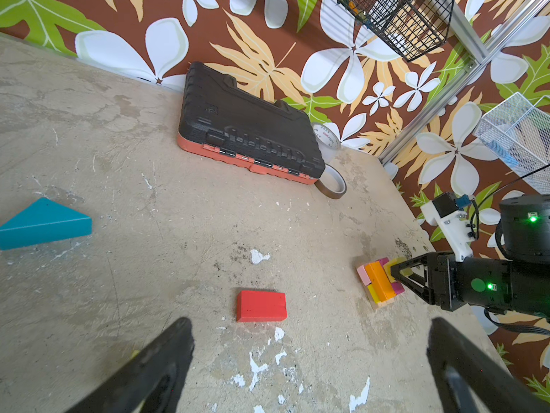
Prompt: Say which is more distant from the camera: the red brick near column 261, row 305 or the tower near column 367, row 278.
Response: The tower.

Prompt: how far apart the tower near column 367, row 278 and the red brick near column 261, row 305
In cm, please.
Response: The distance is about 19.5cm.

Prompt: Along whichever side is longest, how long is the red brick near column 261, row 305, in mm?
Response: Around 62mm long.

